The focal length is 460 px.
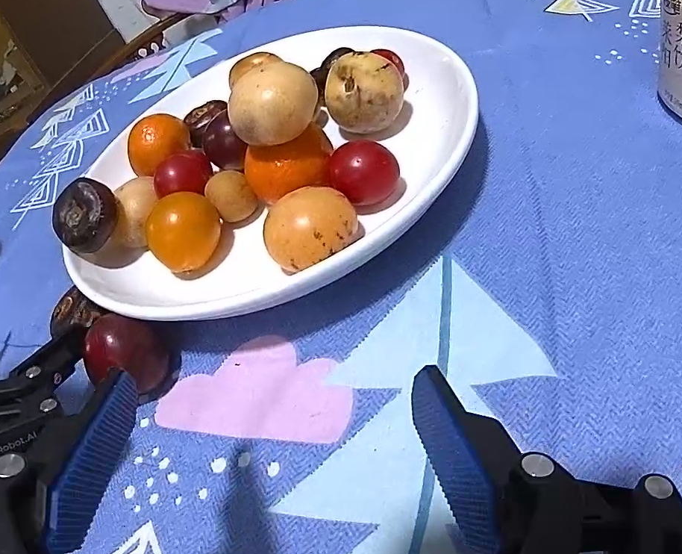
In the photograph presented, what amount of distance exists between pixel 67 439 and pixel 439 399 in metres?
0.083

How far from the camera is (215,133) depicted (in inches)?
9.88

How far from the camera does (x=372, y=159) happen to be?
200 millimetres

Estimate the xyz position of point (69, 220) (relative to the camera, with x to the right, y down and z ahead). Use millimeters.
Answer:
(-147, -30, 217)

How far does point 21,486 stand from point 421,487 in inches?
4.73

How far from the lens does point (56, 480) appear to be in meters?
0.066

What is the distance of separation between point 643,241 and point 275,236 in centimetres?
16.1

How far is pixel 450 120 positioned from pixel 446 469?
18.0 cm

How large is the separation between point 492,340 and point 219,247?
0.142m

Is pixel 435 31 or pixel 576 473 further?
pixel 435 31

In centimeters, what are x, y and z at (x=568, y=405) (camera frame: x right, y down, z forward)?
(8.2, 4.5, 14.4)

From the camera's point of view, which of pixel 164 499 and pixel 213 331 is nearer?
pixel 164 499

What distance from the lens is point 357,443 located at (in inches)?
6.23

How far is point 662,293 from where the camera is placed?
0.502 feet

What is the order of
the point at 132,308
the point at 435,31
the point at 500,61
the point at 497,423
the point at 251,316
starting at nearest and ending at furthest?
1. the point at 497,423
2. the point at 132,308
3. the point at 251,316
4. the point at 500,61
5. the point at 435,31

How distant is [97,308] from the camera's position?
0.682 ft

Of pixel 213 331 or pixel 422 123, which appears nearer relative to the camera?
pixel 213 331

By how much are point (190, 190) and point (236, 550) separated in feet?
0.573

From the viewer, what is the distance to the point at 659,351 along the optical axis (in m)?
0.141

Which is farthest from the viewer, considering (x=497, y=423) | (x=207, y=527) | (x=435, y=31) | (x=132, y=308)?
(x=435, y=31)

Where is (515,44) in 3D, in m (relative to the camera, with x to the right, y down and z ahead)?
(0.133, -0.165, 0.289)

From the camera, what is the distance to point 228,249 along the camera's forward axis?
229 mm

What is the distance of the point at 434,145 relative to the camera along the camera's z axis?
0.741ft
